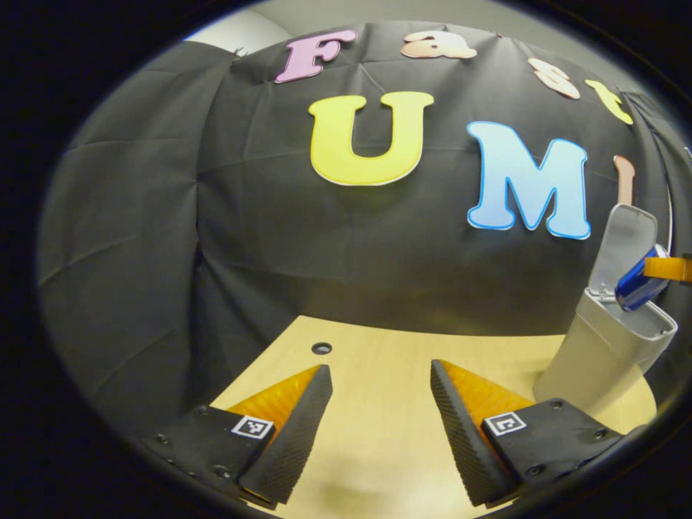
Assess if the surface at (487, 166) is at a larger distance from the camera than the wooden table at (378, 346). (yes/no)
no
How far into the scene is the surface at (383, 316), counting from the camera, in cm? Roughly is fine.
65 cm
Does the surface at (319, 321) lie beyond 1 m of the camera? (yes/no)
no
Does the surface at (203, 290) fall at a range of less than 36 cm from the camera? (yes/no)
no
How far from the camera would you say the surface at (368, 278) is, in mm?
626 mm
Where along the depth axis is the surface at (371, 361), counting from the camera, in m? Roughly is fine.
0.54 m
